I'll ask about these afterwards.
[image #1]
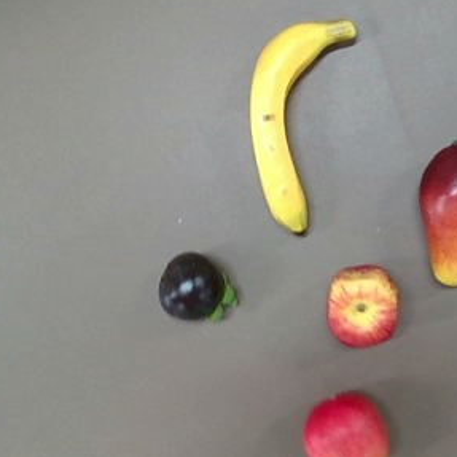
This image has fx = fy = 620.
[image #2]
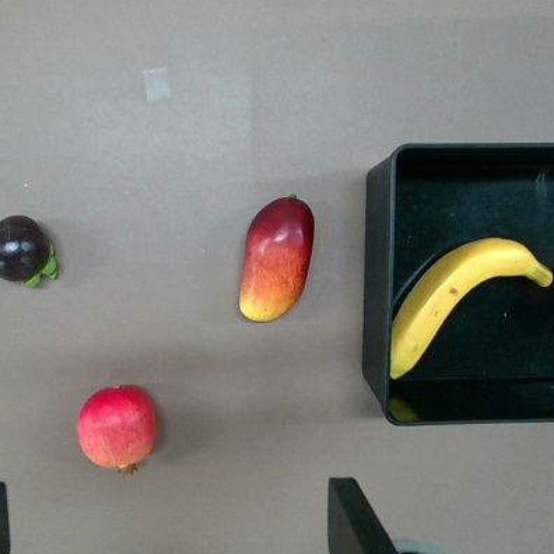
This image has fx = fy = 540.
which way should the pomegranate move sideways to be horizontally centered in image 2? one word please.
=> right
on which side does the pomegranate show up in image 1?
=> right
